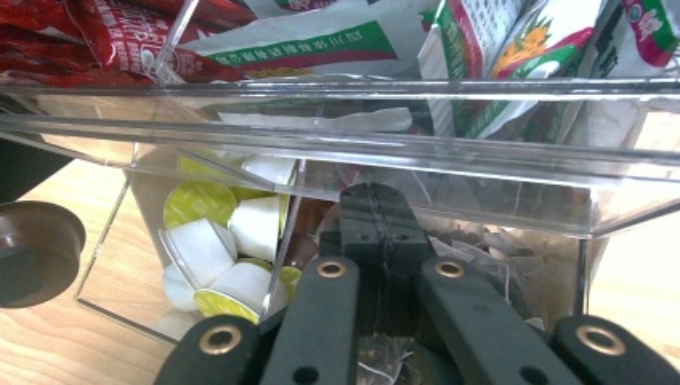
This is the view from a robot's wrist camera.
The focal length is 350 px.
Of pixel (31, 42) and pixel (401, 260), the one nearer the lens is pixel (401, 260).
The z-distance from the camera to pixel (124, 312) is 29cm.
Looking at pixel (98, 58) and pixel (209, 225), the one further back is pixel (209, 225).
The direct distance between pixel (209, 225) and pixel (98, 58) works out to 13cm.
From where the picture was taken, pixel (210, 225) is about 21cm away.
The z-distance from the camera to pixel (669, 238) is 25cm.
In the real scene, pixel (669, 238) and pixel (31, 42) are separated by 37cm, point to point.
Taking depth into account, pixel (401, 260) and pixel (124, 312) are 30cm apart.
